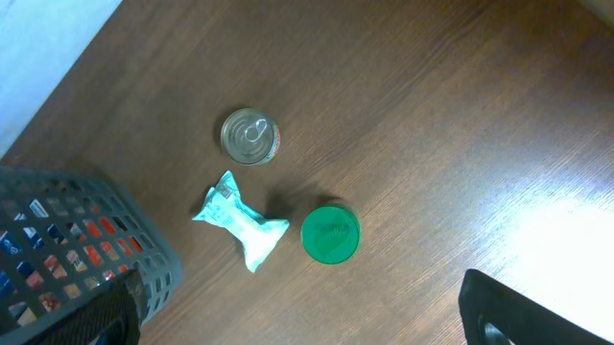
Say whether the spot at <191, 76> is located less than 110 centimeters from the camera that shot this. yes
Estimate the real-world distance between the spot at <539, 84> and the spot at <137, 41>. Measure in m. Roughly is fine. 0.57 meters or so.
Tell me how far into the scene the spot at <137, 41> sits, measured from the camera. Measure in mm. That's 483 millimeters.
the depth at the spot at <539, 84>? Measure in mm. About 376 millimeters.
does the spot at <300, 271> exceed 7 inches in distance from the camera yes
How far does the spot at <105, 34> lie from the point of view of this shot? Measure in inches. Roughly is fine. Approximately 19 inches.
